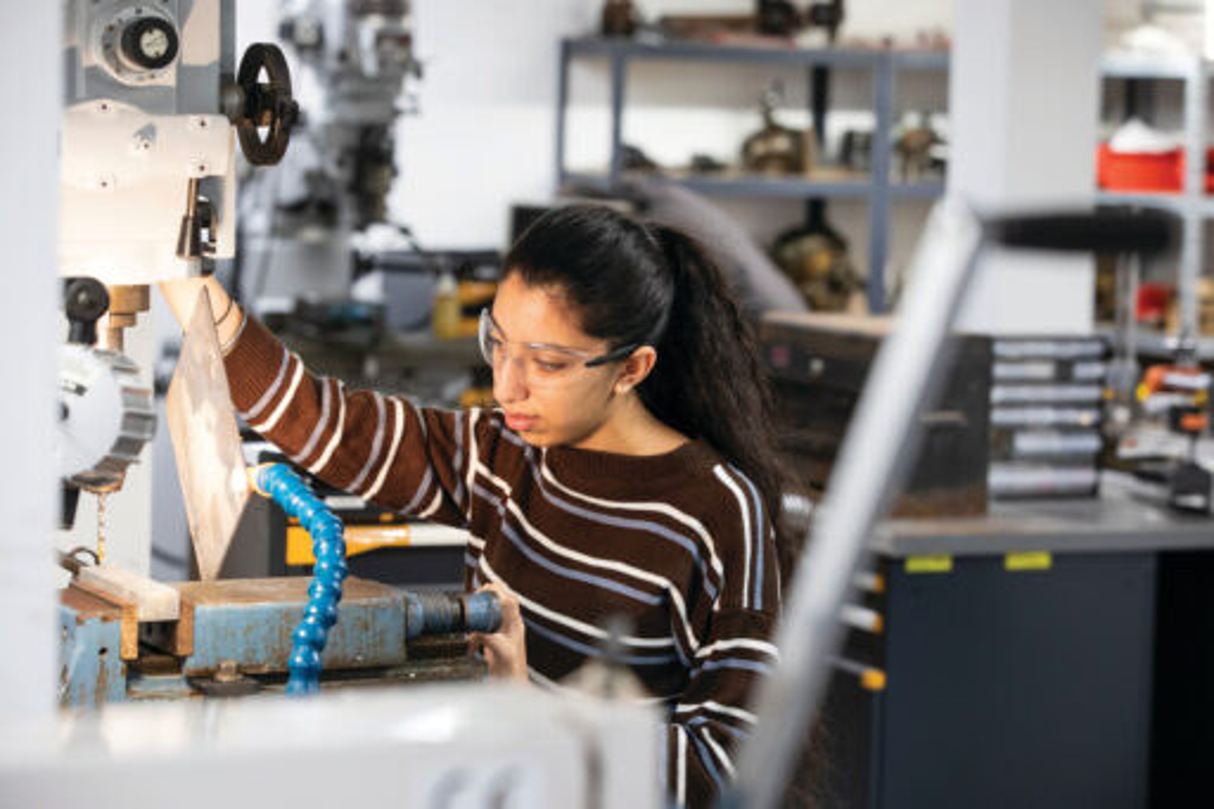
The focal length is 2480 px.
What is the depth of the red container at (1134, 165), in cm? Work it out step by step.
Endpoints: (1096, 167), (1183, 171)
Actual size ≈ 24.5 cm
Size in the image = √((1183 − 1096)² + (171 − 167)²) = 87 px
Distance from the camera = focal length × actual size ÷ size in the image = 2480 × 24.5 ÷ 87 = 698.4 cm
